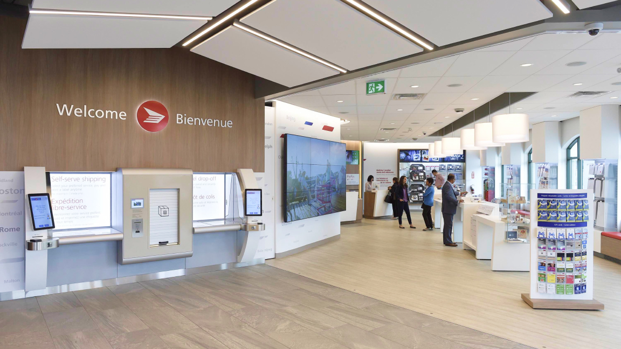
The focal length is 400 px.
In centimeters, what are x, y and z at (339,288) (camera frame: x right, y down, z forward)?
(38, 149, 522)

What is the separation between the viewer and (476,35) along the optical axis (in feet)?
12.7

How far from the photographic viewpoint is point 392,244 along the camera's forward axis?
870 cm

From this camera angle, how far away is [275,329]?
379 cm

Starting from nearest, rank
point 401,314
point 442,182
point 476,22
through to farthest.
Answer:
point 476,22
point 401,314
point 442,182

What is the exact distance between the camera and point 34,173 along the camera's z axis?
4.56 metres

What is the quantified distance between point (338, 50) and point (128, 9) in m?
2.15

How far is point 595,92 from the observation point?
6551 mm

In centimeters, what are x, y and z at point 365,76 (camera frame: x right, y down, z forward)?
(73, -130, 528)

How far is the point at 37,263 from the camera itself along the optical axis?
448cm

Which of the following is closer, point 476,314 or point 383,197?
point 476,314

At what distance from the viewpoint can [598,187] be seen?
7.91 metres

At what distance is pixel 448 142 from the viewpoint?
1013 cm

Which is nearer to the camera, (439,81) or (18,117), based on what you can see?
(18,117)

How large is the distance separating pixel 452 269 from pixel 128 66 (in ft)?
18.6

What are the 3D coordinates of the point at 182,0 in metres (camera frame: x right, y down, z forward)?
(-1.06, -1.44, 3.30)

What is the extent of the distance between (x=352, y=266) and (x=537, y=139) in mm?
7172

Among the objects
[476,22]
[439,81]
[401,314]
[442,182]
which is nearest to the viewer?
[476,22]

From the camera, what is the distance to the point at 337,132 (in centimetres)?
932

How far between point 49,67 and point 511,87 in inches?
252

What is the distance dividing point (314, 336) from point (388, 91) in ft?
13.5

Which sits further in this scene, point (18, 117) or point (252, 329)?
point (18, 117)

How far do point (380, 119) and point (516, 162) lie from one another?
20.8 feet
